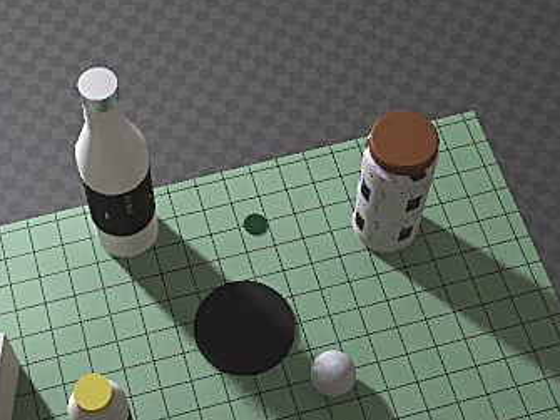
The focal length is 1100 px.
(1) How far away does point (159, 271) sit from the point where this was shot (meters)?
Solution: Around 1.025m.
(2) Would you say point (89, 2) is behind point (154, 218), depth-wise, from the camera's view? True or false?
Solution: True.
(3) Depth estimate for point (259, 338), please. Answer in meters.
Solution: Around 0.990m.
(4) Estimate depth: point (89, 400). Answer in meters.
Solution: Around 0.842m.
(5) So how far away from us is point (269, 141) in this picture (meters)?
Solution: Around 1.875m.
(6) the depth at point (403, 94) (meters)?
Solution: Around 1.928m.
